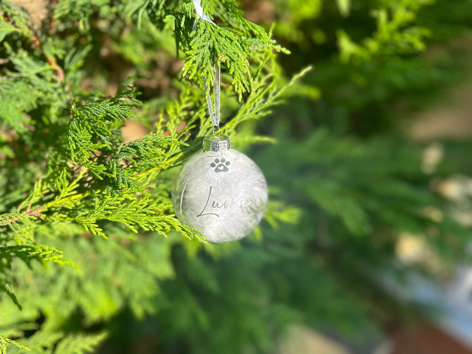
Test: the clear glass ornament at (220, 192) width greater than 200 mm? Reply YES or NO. NO
